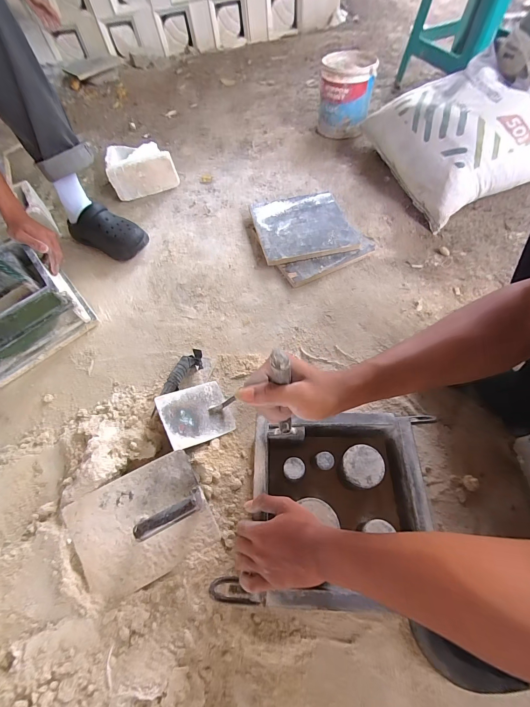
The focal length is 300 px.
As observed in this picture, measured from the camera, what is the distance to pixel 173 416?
1.787 feet

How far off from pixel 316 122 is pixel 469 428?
1185 mm

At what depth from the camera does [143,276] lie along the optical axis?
0.763 meters

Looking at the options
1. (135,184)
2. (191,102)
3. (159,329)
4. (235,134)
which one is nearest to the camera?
(159,329)

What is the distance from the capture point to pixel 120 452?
531 millimetres

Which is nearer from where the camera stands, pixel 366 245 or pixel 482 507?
pixel 482 507

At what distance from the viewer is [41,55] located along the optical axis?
1.379m

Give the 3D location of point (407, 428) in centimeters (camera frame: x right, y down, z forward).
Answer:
(21.6, 11.4, 45.0)

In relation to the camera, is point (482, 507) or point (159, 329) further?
point (159, 329)

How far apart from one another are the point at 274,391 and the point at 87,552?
1.452ft

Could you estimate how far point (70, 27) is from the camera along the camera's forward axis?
1.310m

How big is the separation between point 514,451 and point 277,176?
3.167 ft

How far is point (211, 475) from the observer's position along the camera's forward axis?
20.42 inches

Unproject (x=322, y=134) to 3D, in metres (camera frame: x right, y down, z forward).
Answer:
(0.207, -0.795, 1.081)

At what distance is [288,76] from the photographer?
135.3 centimetres

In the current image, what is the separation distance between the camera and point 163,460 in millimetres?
504

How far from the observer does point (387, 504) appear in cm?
47.5

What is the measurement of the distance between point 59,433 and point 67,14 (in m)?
1.804

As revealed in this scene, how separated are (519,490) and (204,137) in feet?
4.477

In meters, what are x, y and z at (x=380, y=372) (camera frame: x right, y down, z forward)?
(0.125, 0.021, 0.321)

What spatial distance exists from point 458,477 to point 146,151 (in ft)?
3.673

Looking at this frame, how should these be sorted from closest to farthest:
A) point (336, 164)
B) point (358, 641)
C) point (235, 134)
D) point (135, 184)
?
point (358, 641)
point (135, 184)
point (336, 164)
point (235, 134)

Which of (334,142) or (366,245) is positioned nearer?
(366,245)
